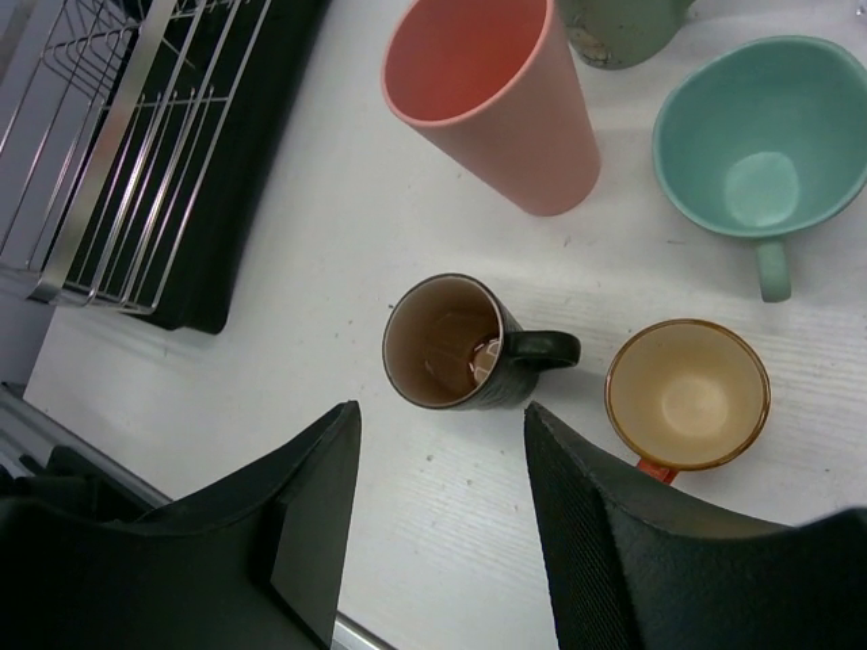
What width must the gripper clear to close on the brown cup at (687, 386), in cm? about 6.3 centimeters
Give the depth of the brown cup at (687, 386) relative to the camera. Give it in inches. about 10.4 inches
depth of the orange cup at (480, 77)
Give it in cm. about 29.3 centimeters
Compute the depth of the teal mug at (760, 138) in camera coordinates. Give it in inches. about 10.7 inches
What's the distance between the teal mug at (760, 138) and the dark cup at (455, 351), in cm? about 19.8 centimeters
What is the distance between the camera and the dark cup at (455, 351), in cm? about 31.9 centimeters
